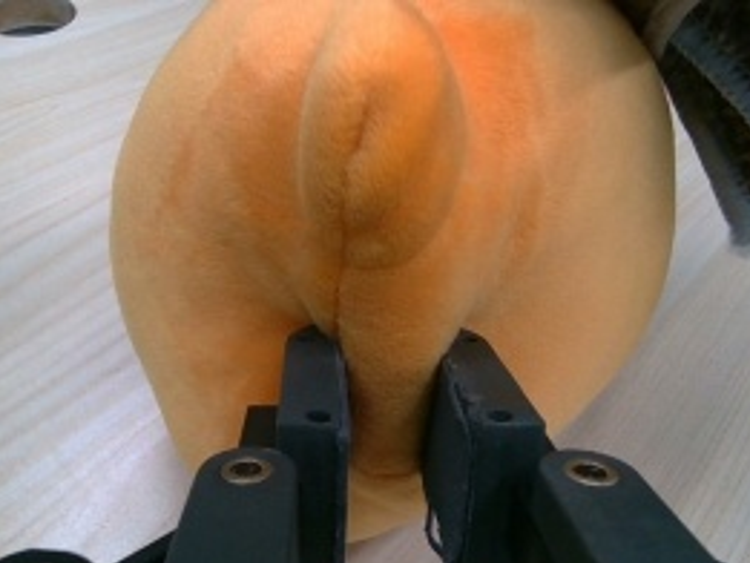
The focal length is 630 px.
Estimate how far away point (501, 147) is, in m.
0.087
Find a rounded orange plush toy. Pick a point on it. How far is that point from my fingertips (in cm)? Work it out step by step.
Where the fingertips would meet: pixel (380, 386), depth ≈ 11.4 cm
Rounded orange plush toy: pixel (397, 168), depth ≈ 7.7 cm
Ahead = object depth - fingertip depth = 7.7 - 11.4 = -3.7 cm
Right of the fingertips ≈ -0.1 cm
Down from the fingertips ≈ -2.9 cm
Straight-line distance = √(ahead² + right² + down²) = √((-3.7)² + (-0.1)² + (-2.9)²) = 4.7 cm
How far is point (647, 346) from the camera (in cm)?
21.2
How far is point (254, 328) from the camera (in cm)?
10.0
